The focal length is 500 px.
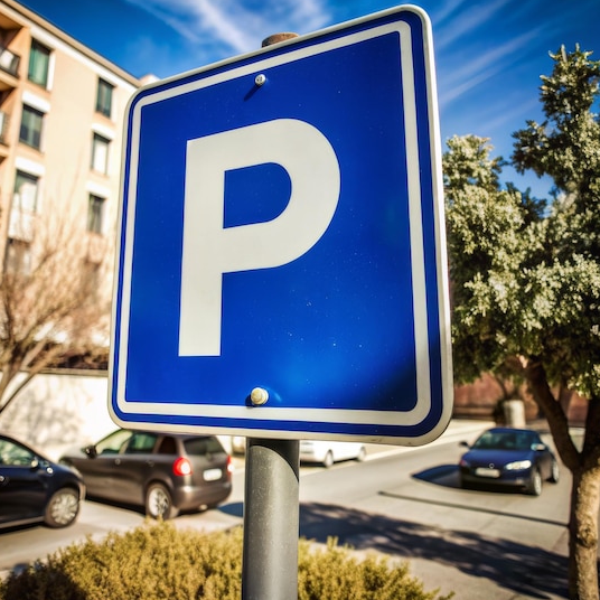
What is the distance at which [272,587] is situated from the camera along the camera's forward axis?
1.05 metres

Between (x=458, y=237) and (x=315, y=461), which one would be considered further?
(x=315, y=461)

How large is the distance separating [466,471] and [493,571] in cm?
598

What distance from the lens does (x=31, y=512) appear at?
824cm

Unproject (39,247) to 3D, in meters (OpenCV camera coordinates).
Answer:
(-6.85, -1.37, 12.97)

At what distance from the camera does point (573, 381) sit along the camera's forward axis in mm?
4239

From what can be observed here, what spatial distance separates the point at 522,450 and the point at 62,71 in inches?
897

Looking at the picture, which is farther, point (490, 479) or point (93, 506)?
point (490, 479)

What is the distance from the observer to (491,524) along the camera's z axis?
9.93m

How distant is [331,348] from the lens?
1.07 meters

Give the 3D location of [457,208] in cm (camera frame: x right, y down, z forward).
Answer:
(132, -77, 429)

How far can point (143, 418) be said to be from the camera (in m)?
1.26

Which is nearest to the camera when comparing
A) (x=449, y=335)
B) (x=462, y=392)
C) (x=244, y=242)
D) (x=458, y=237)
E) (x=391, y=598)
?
(x=449, y=335)

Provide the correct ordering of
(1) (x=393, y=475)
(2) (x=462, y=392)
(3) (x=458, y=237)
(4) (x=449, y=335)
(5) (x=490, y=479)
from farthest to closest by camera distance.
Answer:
(2) (x=462, y=392) > (1) (x=393, y=475) > (5) (x=490, y=479) > (3) (x=458, y=237) > (4) (x=449, y=335)

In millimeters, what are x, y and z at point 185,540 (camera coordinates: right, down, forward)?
(-990, 2064, 4335)

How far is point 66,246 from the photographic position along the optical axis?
42.3 ft

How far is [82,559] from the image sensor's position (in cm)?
369

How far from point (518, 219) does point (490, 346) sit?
1.12 meters

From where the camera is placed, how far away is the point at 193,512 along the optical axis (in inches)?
403

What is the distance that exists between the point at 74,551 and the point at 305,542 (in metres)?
1.84

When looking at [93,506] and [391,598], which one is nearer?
[391,598]

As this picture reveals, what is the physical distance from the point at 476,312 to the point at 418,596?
2073mm

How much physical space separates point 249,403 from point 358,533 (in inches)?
343
